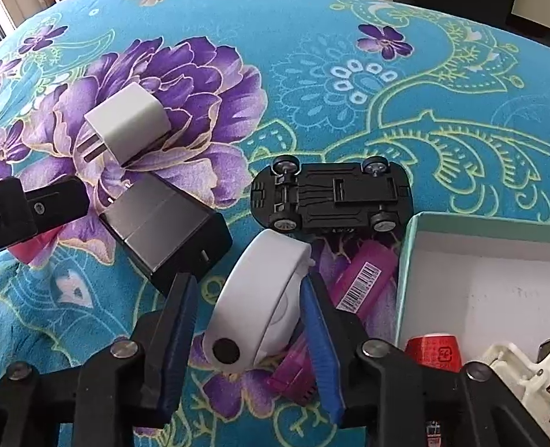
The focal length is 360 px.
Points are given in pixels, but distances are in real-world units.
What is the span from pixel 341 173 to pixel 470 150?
0.306ft

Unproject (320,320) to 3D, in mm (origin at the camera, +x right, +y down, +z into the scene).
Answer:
(13, 27, 95)

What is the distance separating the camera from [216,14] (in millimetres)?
278

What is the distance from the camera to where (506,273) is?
0.15 metres

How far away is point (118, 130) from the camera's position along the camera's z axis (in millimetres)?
188

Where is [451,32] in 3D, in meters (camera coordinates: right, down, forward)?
(0.152, -0.154, 0.238)

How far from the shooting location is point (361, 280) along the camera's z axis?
0.497 feet

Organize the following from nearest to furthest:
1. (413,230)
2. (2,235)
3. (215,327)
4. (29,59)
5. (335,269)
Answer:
(2,235)
(215,327)
(413,230)
(335,269)
(29,59)

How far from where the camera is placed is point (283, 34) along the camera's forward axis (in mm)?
250

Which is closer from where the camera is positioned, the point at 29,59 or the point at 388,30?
the point at 388,30

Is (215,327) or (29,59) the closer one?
(215,327)

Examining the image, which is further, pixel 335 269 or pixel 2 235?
pixel 335 269

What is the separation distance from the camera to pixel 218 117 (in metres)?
0.21

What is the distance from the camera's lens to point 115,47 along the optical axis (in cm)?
27.0

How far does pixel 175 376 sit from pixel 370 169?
0.13m

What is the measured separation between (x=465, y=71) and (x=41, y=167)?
0.31 m

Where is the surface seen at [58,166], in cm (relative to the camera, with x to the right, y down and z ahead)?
(-14.6, -3.6, 20.4)

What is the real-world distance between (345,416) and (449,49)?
0.27 metres

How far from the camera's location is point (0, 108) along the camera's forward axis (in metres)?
0.24

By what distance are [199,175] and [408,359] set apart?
0.15 metres

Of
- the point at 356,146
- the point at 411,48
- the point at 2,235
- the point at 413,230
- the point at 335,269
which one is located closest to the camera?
the point at 2,235

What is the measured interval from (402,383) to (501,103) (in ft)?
0.72

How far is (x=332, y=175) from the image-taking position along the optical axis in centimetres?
16.4
